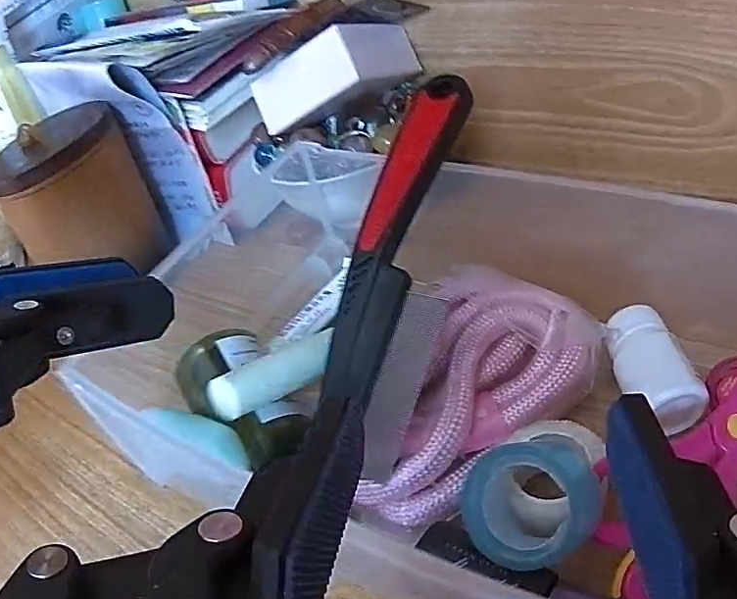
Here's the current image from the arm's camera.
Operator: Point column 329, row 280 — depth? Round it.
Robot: approx. 32 centimetres
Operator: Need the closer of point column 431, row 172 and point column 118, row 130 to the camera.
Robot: point column 431, row 172
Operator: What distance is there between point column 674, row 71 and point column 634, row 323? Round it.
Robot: approx. 15 centimetres
